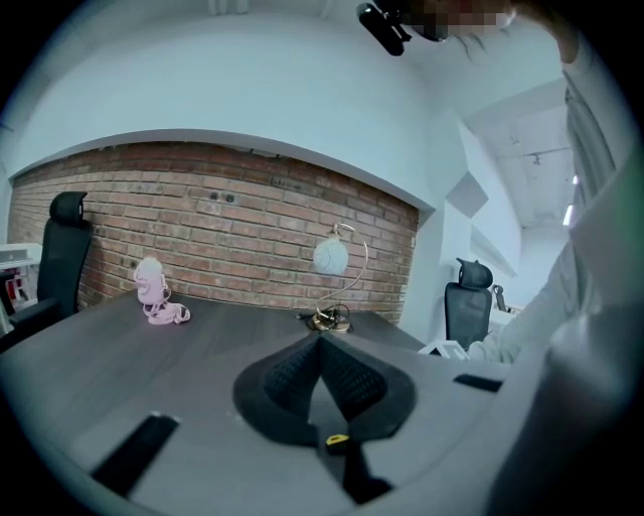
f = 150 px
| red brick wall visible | yes |
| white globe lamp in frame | yes |
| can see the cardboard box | no |
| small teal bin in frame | no |
